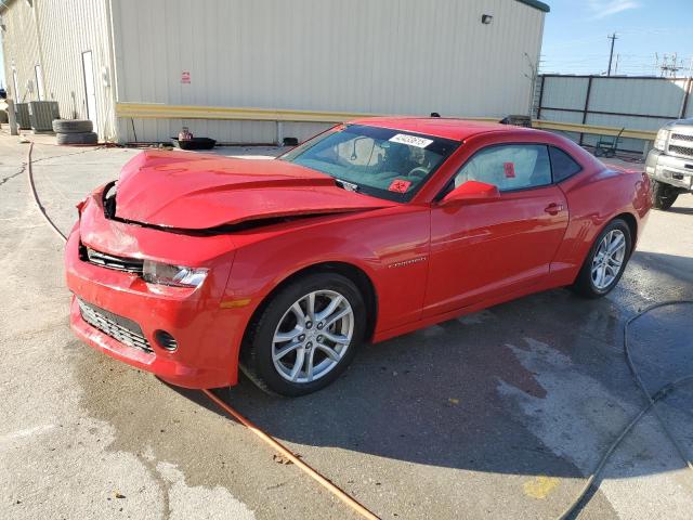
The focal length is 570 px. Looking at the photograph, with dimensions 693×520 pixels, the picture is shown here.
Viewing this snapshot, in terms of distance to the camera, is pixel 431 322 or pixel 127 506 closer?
pixel 127 506

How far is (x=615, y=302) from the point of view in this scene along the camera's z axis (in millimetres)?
5070

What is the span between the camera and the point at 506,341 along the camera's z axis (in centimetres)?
408

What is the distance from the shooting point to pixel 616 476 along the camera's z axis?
275cm

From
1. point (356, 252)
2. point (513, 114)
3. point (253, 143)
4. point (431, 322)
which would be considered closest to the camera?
point (356, 252)

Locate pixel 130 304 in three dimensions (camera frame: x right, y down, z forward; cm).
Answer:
(-104, 22, 273)

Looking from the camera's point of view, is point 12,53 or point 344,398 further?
point 12,53

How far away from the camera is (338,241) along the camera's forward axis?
3021 mm

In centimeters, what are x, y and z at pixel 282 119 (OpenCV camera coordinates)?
(-178, -388, 1569)

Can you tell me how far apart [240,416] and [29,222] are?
183 inches

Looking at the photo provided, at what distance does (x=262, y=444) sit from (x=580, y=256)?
3.14 m

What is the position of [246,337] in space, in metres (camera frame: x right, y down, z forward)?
(-0.51, 0.39, 2.87)

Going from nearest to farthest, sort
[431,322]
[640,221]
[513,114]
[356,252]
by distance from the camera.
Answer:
[356,252]
[431,322]
[640,221]
[513,114]

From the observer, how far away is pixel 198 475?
254 cm

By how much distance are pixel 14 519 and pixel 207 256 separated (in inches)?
51.2

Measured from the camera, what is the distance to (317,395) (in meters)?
3.22

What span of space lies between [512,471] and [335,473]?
2.83 ft

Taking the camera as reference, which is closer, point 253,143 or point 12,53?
point 253,143

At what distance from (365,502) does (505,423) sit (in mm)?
1028

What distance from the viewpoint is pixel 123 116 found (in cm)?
1317

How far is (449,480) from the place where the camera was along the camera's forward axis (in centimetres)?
264

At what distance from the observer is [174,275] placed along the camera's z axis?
269 cm

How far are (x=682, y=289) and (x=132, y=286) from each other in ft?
16.7
